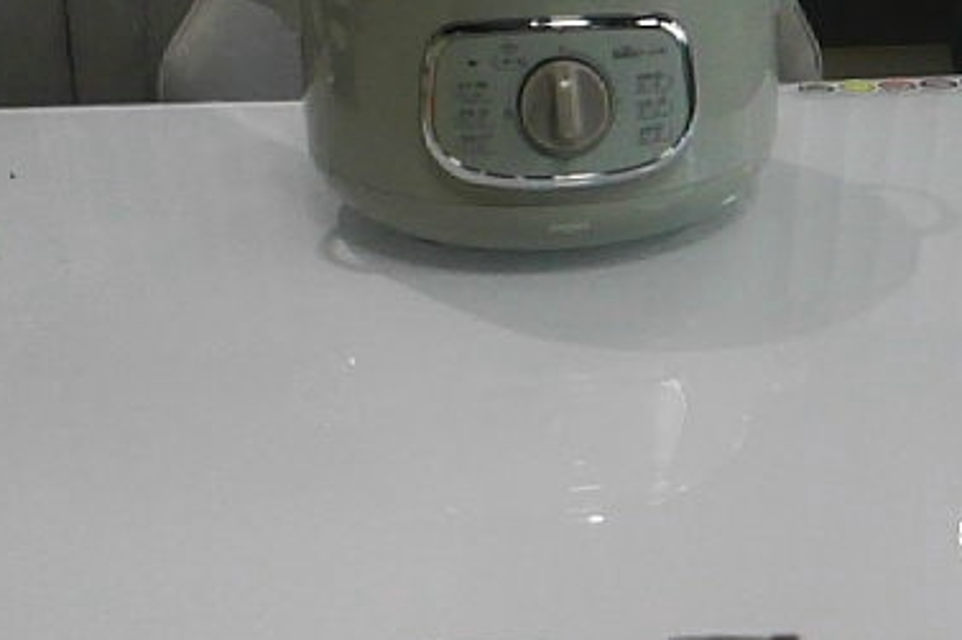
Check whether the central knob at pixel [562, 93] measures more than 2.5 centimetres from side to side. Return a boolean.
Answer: True
